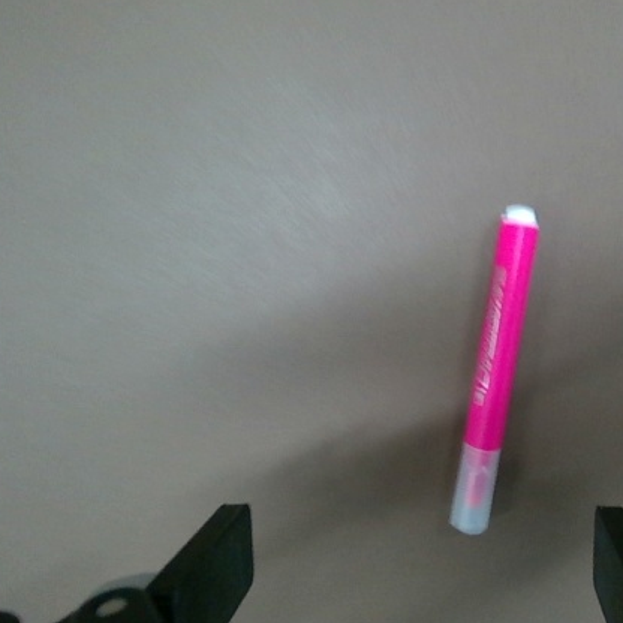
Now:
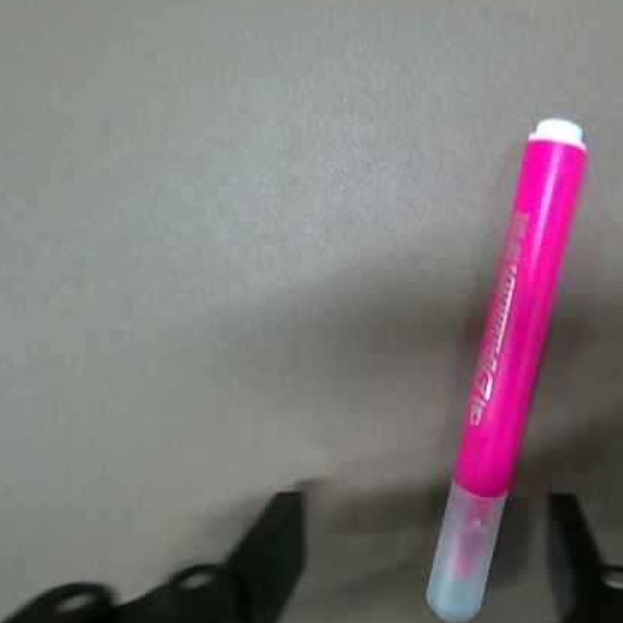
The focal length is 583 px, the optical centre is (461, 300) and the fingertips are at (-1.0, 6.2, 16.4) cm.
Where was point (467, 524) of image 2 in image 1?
[477, 470]
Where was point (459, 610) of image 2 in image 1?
[473, 528]
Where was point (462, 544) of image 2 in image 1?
[473, 483]
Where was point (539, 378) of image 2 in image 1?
[518, 375]
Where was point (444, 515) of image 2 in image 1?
[460, 464]
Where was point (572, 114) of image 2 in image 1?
[528, 201]
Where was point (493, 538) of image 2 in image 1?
[494, 478]
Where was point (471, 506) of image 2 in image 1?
[479, 458]
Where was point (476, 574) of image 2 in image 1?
[483, 503]
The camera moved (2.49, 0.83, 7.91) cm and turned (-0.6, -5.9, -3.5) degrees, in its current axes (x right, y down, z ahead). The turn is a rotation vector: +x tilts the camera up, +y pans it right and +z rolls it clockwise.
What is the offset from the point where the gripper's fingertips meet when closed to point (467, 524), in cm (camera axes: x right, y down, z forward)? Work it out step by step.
In image 1: (477, 470)
Lens distortion: small
Without the rotation = (477, 470) rotated by (0.6, 5.9, 3.5) degrees = (527, 467)
Parallax in x = 527 - 467 = 60 px
Pixels from centre = 527 - 461 = 66 px
Depth = (focal length * move right - pixels from centre * move ahead) / parallax = (583 * 2.49 - 66 * 7.91) / 60 = (1451.67 - 522.06) / 60 = 929.61 / 60 = 15.5 cm
Right of the camera = (x - centre x) * depth / focal length = (467 - 461) * 15.5 / 583 = 0.2 cm
Down from the camera = (y - centre y) * depth / focal length = (524 - 300) * 15.5 / 583 = 6.0 cm
Offset = (right, down, depth) - fingertips = (0.2, 6.0, 15.5) - (-1.0, 6.2, 16.4) = (1.2, -0.2, -0.9) cm
Would the fingertips close on that exact spot? yes
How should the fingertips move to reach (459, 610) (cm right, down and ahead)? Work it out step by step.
In image 1: (473, 528)
Lens distortion: small
Without the rotation = (473, 528) rotated by (0.6, 5.9, 3.5) degrees = (519, 525)
Parallax in y = 525 - 610 = -85 px
Pixels from centre = 525 - 300 = 225 px
Depth = (focal length * move down - pixels from centre * move ahead) / parallax = (583 * 0.83 - 225 * 7.91) / (-85) = (483.89 - 1779.75) / (-85) = -1295.86 / (-85) = 15.2 cm
Right of the camera = (x - centre x) * depth / focal length = (459 - 461) * 15.2 / 583 = -0.1 cm
Down from the camera = (y - centre y) * depth / focal length = (610 - 300) * 15.2 / 583 = 8.1 cm
Offset = (right, down, depth) - fingertips = (-0.1, 8.1, 15.2) - (-1.0, 6.2, 16.4) = (0.9, 1.9, -1.2) cm
Would the fingertips close on that exact spot? no
